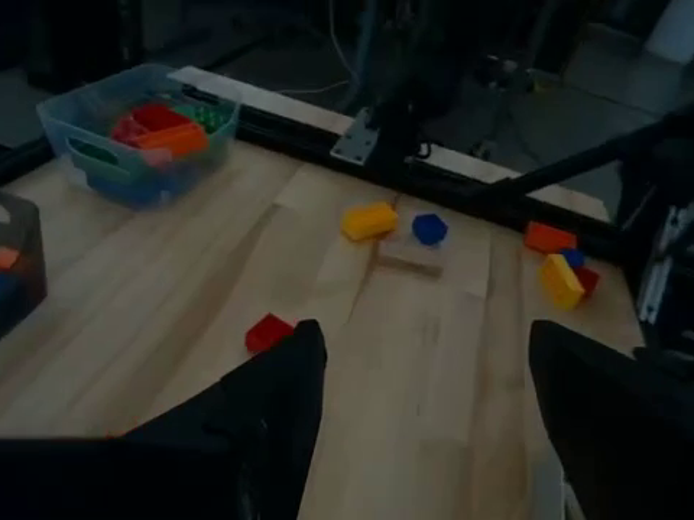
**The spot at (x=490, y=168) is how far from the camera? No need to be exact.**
0.8 metres

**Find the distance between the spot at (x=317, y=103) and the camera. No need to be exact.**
2.9 metres

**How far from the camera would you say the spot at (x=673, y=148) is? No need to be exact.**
0.5 metres

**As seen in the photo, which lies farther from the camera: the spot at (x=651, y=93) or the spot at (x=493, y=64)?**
the spot at (x=651, y=93)

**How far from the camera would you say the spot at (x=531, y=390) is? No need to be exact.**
0.4 metres

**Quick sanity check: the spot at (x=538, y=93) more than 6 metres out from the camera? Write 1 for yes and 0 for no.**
0

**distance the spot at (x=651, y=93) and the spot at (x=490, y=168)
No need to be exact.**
4.2 metres

